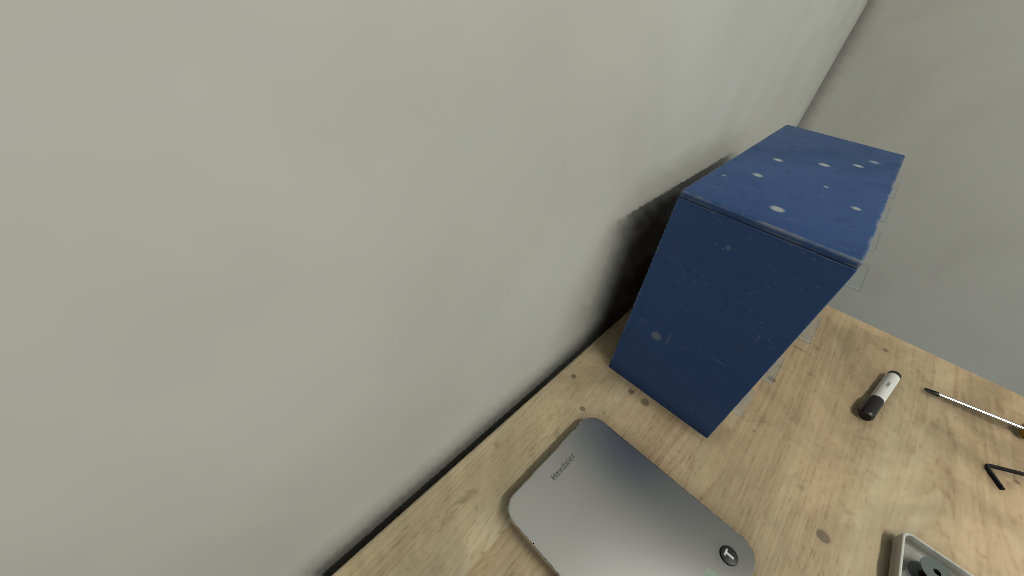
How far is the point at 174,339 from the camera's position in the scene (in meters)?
0.16

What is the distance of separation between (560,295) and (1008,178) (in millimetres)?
1173

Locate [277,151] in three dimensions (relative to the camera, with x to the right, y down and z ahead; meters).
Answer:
(-0.098, -0.057, 0.152)

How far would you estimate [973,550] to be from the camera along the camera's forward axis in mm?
416

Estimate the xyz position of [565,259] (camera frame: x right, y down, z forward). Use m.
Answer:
(0.059, -0.032, 0.404)

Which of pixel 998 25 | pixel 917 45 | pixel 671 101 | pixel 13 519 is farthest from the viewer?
pixel 917 45

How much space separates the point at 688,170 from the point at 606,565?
52.3cm

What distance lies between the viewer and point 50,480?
0.507 feet

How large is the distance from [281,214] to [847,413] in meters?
0.74

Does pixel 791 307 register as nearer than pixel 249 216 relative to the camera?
No

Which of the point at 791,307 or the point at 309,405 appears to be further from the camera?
the point at 791,307

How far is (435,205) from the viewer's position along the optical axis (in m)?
0.23

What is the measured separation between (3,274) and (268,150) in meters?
0.09

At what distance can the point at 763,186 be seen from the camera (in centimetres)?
39.9

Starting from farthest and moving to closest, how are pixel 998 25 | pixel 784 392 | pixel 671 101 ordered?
1. pixel 998 25
2. pixel 784 392
3. pixel 671 101

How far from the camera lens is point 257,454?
0.23 metres

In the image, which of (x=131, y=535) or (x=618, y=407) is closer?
(x=131, y=535)

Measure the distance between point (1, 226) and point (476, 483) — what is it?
41.9cm

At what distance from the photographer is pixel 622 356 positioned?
54.0cm

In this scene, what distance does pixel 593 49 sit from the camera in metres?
0.26

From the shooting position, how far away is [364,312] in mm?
233

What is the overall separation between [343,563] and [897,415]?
783 mm

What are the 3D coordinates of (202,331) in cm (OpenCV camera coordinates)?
(-14.2, 2.0, 16.8)
